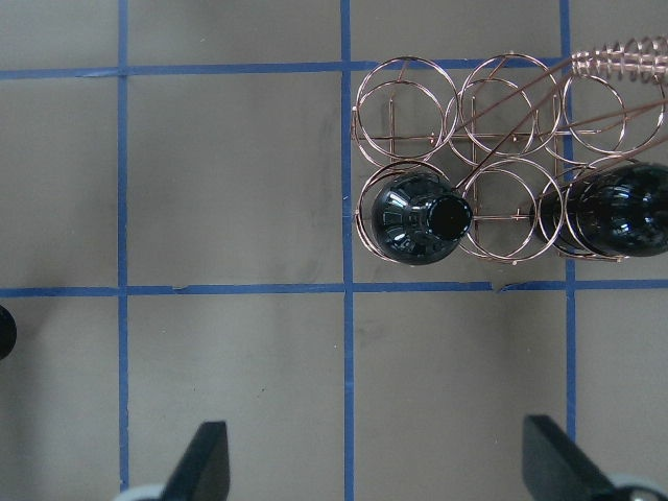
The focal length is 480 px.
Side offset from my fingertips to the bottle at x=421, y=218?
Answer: 3.6 cm right
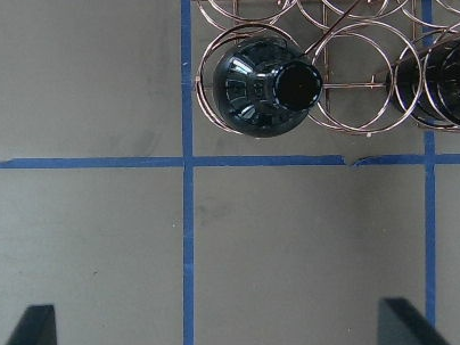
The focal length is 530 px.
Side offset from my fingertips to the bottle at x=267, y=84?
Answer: 3.7 cm right
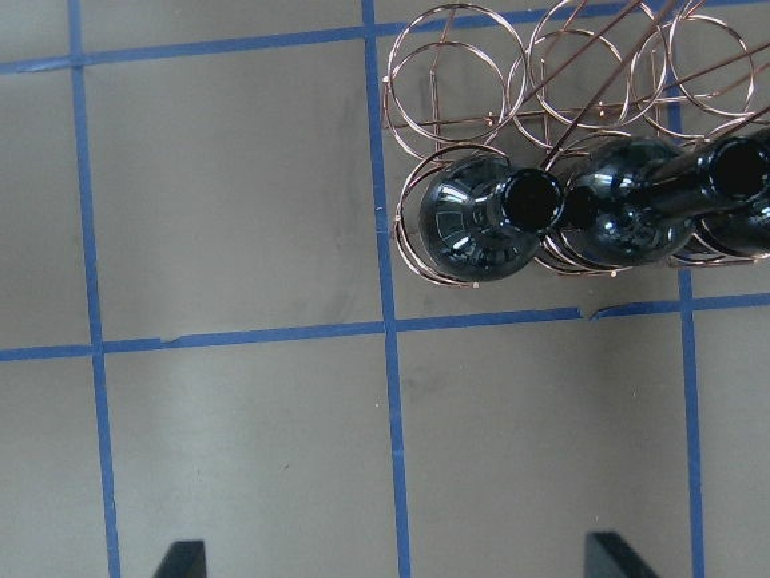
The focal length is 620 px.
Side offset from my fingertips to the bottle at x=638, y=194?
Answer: 13.6 cm right
